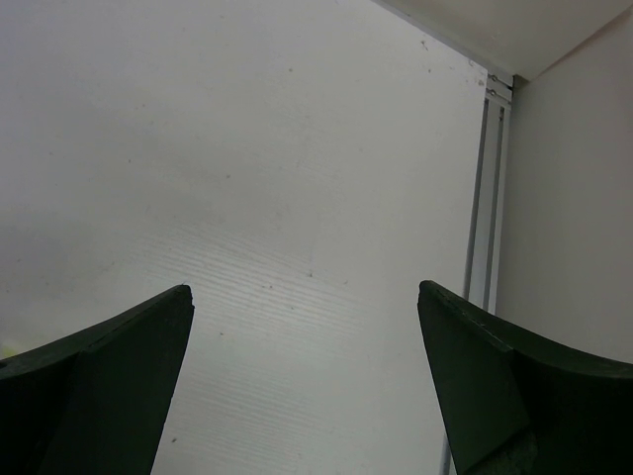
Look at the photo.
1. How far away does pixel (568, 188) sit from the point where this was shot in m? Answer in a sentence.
Its depth is about 0.462 m.
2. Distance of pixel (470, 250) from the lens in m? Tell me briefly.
Maybe 0.471 m.
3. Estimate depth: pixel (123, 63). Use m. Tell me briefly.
Roughly 0.369 m from the viewpoint.
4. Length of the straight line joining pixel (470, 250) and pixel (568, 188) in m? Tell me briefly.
About 0.137 m apart.
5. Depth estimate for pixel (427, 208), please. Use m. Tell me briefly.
0.455 m, roughly.
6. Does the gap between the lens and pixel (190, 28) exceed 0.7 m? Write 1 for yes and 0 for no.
0
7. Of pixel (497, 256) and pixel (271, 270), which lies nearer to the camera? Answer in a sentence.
The closer one is pixel (271, 270).
